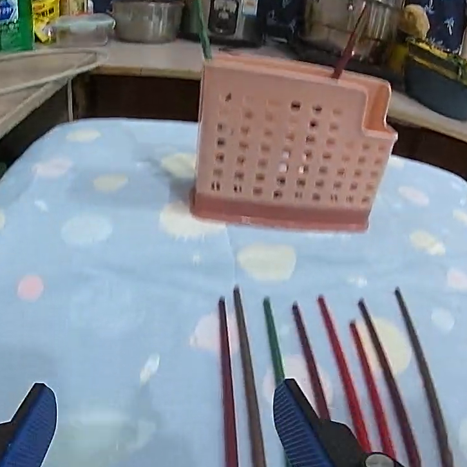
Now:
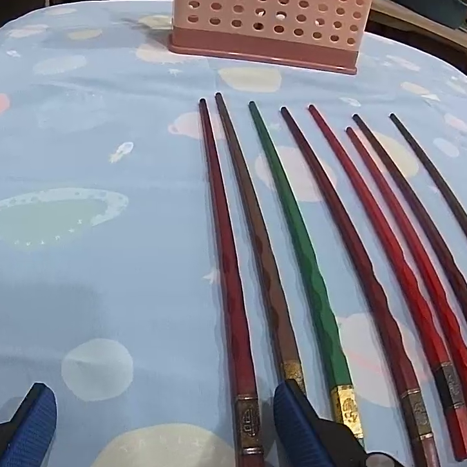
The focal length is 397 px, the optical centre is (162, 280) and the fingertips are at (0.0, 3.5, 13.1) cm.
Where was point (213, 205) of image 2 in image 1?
[225, 436]
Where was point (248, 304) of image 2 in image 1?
out of view
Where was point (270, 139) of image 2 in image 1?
[279, 348]
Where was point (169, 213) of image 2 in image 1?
[188, 443]
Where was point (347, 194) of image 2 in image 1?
[340, 407]
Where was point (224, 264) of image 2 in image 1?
out of view
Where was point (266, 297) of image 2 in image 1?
out of view
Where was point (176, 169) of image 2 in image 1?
[195, 390]
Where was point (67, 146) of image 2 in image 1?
[101, 357]
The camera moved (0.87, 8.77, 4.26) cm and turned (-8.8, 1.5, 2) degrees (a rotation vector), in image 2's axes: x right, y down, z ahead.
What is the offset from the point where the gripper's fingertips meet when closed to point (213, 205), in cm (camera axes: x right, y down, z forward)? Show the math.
Match in image 1: (225, 436)
Lens distortion: significant, but it mostly cancels in the depth
Without the rotation = (225, 436) rotated by (8.8, -1.5, -2) degrees = (216, 367)
Parallax in y = 367 - 205 = 162 px
Pixels from centre = 367 - 280 = 87 px
Depth = (focal length * move down - pixels from centre * move ahead) / parallax = (397 * 8.77 - 87 * 4.26) / 162 = (3481.69 - 370.62) / 162 = 3111.07 / 162 = 19.2 cm
Right of the camera = (x - centre x) * depth / focal length = (213 - 162) * 19.2 / 397 = 2.5 cm
Down from the camera = (y - centre y) * depth / focal length = (205 - 280) * 19.2 / 397 = -3.6 cm
Offset = (right, down, depth) - fingertips = (2.5, -3.6, 19.2) - (0.0, 3.5, 13.1) = (2.5, -7.1, 6.1) cm
Between the fingers? no
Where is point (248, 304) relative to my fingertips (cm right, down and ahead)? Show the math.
Match in image 1: out of view, so can't triangulate
Depth by eye: about 14.9 cm
Right of the camera = (x - centre x) * depth / focal length = (248 - 162) * 14.9 / 397 = 3.2 cm
Down from the camera = (y - centre y) * depth / focal length = (304 - 280) * 14.9 / 397 = 0.9 cm
Offset = (right, down, depth) - fingertips = (3.2, 0.9, 14.9) - (0.0, 3.5, 13.1) = (3.2, -2.6, 1.8) cm
Between the fingers? no
